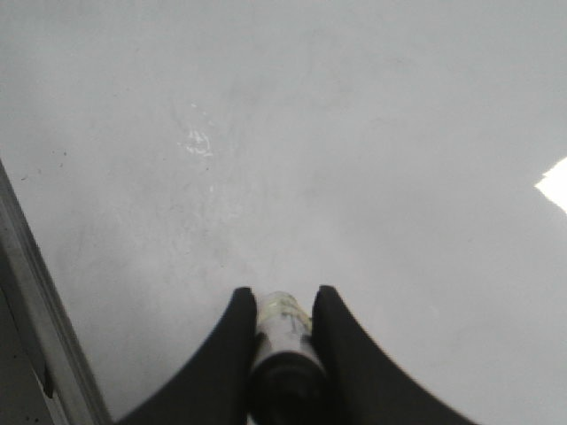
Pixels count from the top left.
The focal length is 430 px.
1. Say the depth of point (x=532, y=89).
Around 8.0 in.
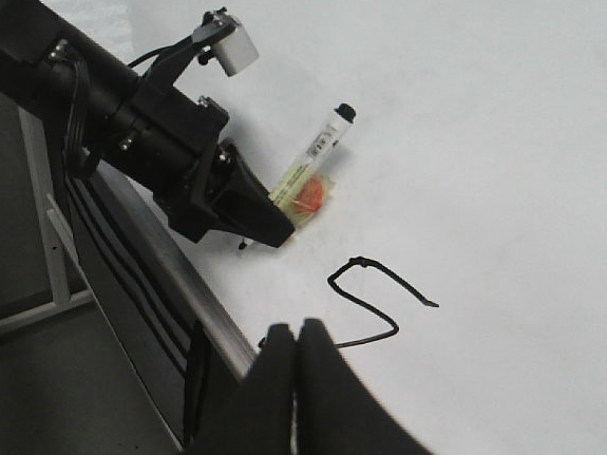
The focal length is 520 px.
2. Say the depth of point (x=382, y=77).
Around 14.9 in.
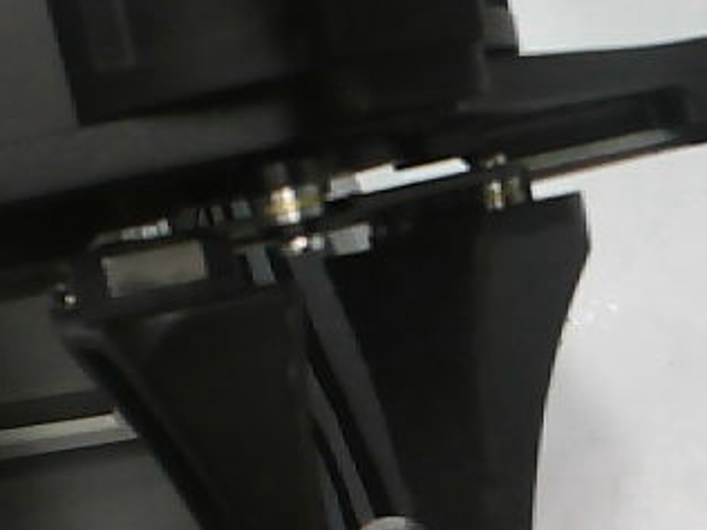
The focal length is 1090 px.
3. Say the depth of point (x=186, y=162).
Around 5.3 in.
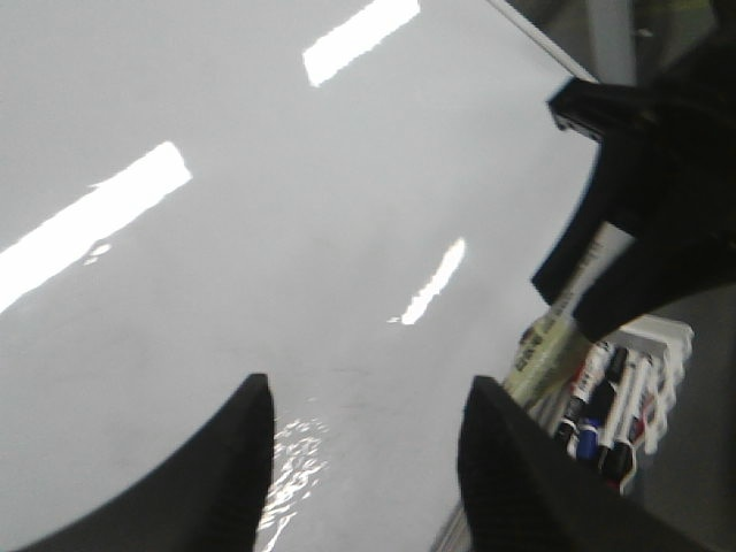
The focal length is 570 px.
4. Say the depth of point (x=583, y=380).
Around 22.0 in.
